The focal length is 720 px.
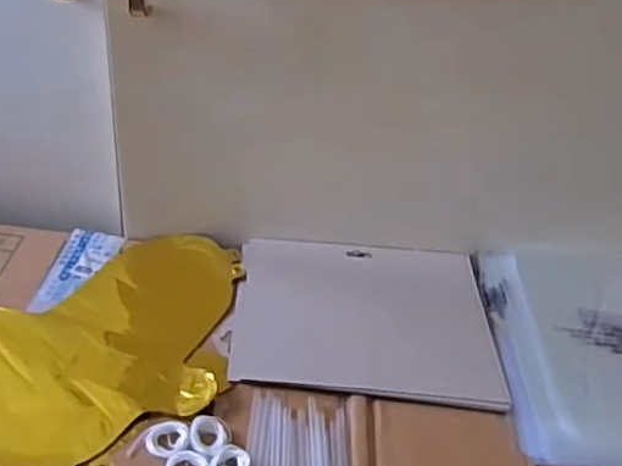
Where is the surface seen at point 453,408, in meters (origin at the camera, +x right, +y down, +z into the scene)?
(0.100, 0.127, 0.559)

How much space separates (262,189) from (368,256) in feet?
0.396

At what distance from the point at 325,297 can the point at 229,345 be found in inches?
3.89

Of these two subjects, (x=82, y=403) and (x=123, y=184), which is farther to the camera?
(x=123, y=184)

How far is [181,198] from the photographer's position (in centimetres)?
67.9

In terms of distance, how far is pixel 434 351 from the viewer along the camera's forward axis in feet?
1.957

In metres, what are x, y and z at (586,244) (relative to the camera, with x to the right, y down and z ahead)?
(0.244, 0.008, 0.697)

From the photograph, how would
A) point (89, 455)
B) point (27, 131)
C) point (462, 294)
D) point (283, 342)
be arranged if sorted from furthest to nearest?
point (27, 131)
point (462, 294)
point (283, 342)
point (89, 455)

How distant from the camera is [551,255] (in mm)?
687

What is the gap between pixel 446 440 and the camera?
1.753 ft

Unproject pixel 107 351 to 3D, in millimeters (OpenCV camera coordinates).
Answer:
(-162, 93, 555)

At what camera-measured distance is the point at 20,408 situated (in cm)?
50.1

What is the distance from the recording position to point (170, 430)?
500 millimetres

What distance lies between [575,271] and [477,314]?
0.121m

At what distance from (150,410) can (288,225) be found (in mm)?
255

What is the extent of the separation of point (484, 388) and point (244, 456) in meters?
0.194

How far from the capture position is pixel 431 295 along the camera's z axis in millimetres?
643

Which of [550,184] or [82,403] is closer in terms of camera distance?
[82,403]

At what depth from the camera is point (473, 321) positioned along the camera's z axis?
626 mm

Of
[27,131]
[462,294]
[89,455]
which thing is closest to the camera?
[89,455]

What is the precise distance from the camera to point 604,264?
69.9 cm

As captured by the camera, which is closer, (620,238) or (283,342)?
(283,342)

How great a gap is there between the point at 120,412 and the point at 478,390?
26.7cm
